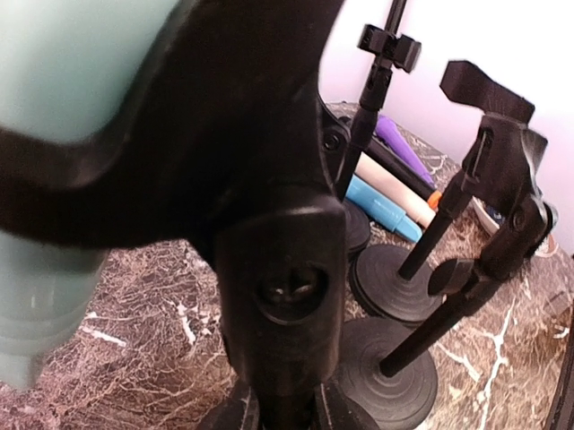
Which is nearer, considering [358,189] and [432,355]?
[432,355]

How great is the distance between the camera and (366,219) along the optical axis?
36.6 centimetres

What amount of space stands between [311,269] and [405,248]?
0.319 metres

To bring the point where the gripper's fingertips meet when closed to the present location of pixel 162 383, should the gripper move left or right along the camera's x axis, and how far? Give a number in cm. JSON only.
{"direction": "left", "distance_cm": 8.8}

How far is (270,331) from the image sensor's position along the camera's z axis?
0.054 meters

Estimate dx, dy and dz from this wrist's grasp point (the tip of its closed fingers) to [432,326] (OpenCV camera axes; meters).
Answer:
(0.091, 0.013, 0.071)

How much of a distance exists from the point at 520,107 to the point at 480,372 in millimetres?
249

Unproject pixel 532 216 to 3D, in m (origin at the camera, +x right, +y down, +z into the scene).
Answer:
(0.110, 0.000, 0.103)

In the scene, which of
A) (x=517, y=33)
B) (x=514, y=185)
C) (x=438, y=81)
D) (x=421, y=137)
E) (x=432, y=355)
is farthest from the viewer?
(x=421, y=137)

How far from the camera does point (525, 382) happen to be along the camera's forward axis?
0.746 feet

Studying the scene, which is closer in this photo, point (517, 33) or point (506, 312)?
point (506, 312)

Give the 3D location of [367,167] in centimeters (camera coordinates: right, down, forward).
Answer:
(13.1, -7.2, 44.2)

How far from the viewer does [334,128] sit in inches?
6.90

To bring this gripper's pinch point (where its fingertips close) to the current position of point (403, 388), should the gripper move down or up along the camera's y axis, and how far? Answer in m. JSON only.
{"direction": "down", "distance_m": 0.080}

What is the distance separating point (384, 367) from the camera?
0.674ft

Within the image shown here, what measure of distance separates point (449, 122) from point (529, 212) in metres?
0.724

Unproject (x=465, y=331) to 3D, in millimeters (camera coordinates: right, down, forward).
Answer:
(202, 125, 276)

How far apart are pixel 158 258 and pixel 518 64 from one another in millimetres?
804

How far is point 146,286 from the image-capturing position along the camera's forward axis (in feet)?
0.829

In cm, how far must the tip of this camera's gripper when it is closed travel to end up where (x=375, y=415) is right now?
14.5

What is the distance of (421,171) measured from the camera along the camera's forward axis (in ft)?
1.605

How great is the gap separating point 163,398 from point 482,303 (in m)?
0.214

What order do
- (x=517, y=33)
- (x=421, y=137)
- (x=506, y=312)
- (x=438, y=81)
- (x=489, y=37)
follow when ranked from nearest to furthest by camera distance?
(x=506, y=312), (x=517, y=33), (x=489, y=37), (x=438, y=81), (x=421, y=137)

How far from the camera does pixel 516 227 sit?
0.111 metres

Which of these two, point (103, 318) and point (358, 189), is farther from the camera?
point (358, 189)

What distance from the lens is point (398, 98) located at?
0.800m

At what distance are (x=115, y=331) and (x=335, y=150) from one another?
21.4 cm
